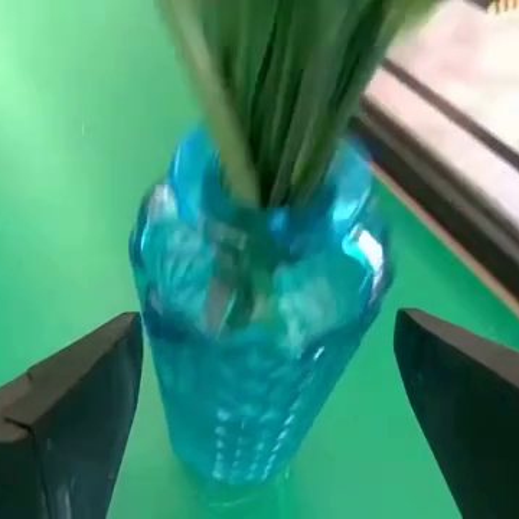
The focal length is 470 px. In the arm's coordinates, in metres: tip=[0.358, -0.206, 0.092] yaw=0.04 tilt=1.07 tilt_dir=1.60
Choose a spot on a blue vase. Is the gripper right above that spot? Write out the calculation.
Blue vase: pixel (264, 281)
Going straight down, the gripper lands at: (264, 336)
Gap right in the picture ≈ -0.003 m
Gap up in the picture ≈ -0.005 m (measured in the arm's xy plane; from this camera angle, the point appears above the landing spot)
Picture right, in the arm's axes = (cos(yaw), sin(yaw)) = (cos(0.04), sin(0.04)) = (0.999, 0.040)
Picture up, in the arm's axes = (-sin(yaw), cos(yaw)) = (-0.040, 0.999)
Move = gap right · picture right + gap up · picture up = -0.003 · (0.999, 0.040) + (-0.005) · (-0.040, 0.999) = (-0.003, -0.005) m
New position = tip + move = (0.358, -0.206) + (-0.003, -0.005) = (0.355, -0.211) m
Distance to move = √((-0.003)² + (-0.005)²) = 0.006 m
Lined up (within 0.02 m)? 0.006 < 0.02, so yes
